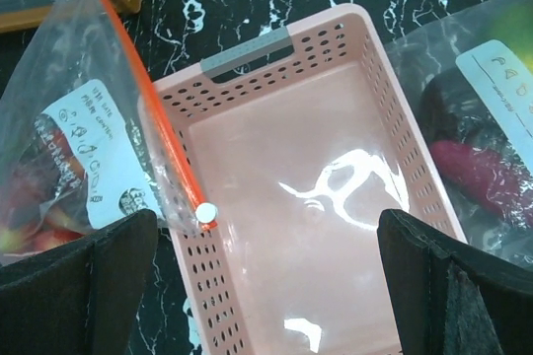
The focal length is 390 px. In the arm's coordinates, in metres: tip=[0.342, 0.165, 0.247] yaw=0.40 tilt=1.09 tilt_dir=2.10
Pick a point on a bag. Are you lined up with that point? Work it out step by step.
Bag: at (501, 78)
Spot straight below the gripper: (328, 235)
Gap right in the image ~ 0.144 m
Gap up in the image ~ 0.118 m
Image right, in the arm's axes = (cos(yaw), sin(yaw)) = (cos(0.40), sin(0.40)) = (0.921, 0.389)
Image up, in the arm's axes = (-sin(yaw), cos(yaw)) = (-0.389, 0.921)
Move = gap right * image right + gap up * image up = 0.144 * (0.921, 0.389) + 0.118 * (-0.389, 0.921) = (0.087, 0.165) m
Goal = tip + move = (0.342, 0.165) + (0.087, 0.165) = (0.429, 0.330) m
Length of the move = sqrt(0.087**2 + 0.165**2) = 0.187 m
Lined up (within 0.02 m)? 0.187 >= 0.02, so no
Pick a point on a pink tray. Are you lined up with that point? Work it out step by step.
Pink tray: at (304, 145)
Spot straight below the gripper: (328, 235)
Gap right in the image ~ -0.021 m
Gap up in the image ~ 0.088 m
Image right, in the arm's axes = (cos(yaw), sin(yaw)) = (cos(0.40), sin(0.40)) = (0.921, 0.389)
Image up, in the arm's axes = (-sin(yaw), cos(yaw)) = (-0.389, 0.921)
Move = gap right * image right + gap up * image up = -0.021 * (0.921, 0.389) + 0.088 * (-0.389, 0.921) = (-0.054, 0.073) m
Goal = tip + move = (0.342, 0.165) + (-0.054, 0.073) = (0.288, 0.238) m
Length of the move = sqrt((-0.054)**2 + 0.073**2) = 0.091 m
Lined up (within 0.02 m)? 0.091 >= 0.02, so no
